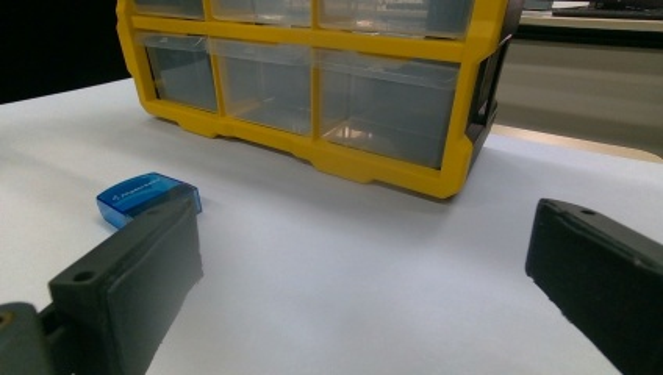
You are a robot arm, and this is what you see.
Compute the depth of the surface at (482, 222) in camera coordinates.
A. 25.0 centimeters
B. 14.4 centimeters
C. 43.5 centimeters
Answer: A.
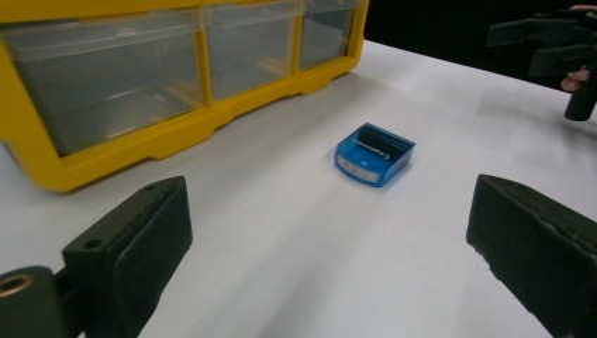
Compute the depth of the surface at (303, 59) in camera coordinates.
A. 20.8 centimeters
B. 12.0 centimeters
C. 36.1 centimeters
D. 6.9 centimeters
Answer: C.
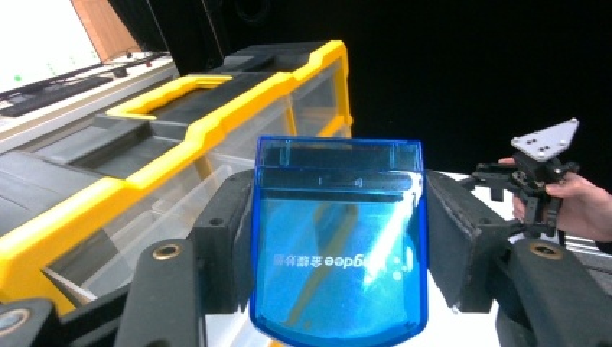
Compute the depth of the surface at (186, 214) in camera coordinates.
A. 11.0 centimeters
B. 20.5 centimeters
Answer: B.
